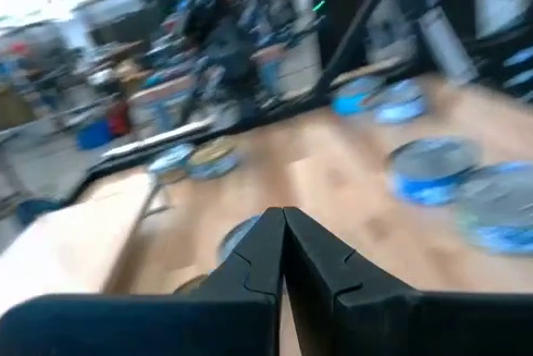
The distance separating the silver lid located at (431, 159) from the fingertips is 31.2cm.
To be level with the blue-labelled albacore tuna tin located at (520, 198), the gripper must still advance 15.3cm.
The lateral offset of the blue-labelled albacore tuna tin located at (520, 198) from the gripper fingertips is 20.0cm right.
